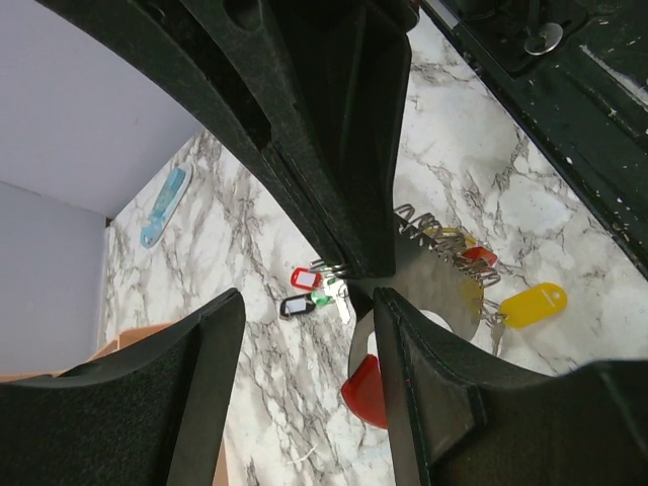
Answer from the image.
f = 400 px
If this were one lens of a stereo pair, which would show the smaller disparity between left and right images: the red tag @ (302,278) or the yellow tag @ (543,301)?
The red tag
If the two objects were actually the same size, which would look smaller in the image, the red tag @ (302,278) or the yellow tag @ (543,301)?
The red tag
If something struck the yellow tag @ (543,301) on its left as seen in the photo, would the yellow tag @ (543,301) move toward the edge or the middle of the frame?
The edge
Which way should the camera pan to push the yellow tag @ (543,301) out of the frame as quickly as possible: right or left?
Left
